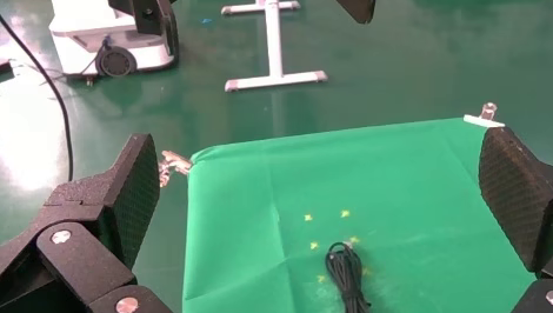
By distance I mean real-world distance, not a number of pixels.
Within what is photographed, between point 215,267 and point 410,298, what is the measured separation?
269 mm

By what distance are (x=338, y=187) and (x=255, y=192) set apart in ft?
0.45

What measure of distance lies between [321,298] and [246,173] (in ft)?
0.95

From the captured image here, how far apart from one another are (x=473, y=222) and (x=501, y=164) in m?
0.70

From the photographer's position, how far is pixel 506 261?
0.72 meters

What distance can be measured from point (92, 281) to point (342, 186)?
0.79 metres

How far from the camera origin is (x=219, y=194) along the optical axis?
0.87 m

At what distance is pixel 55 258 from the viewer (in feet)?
0.31

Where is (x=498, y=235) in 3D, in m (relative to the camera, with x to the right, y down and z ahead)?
(0.327, 0.116, 0.759)

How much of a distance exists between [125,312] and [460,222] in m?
0.77

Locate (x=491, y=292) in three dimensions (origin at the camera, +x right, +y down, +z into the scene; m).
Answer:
(0.282, 0.178, 0.681)

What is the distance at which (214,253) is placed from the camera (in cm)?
76.3

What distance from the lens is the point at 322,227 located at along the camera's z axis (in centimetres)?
79.2

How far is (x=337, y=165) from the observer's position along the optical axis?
2.996 ft

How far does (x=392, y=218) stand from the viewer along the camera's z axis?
0.80 meters

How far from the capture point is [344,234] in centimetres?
77.8

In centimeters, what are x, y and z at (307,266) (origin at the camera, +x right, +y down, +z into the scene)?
(4.4, 15.4, 73.6)

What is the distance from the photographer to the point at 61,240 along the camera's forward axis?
100mm
